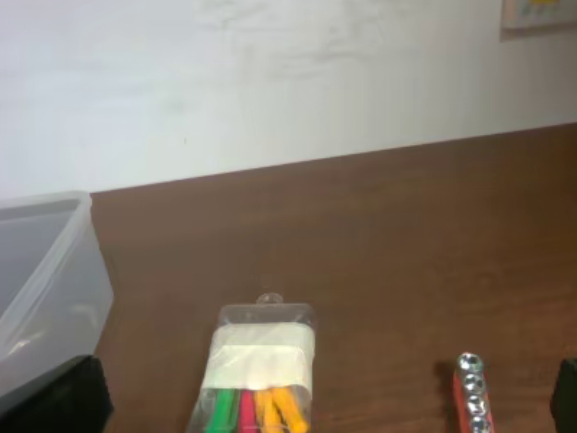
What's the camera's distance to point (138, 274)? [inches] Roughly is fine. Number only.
18

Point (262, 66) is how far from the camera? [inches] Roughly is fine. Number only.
22

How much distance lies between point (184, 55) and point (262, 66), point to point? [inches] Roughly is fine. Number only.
4

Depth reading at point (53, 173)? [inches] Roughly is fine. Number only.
24

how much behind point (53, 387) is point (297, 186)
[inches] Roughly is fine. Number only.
19

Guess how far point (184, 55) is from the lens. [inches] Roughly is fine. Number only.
22

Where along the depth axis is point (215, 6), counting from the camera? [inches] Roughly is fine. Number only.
21

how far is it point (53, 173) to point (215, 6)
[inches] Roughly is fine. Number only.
12

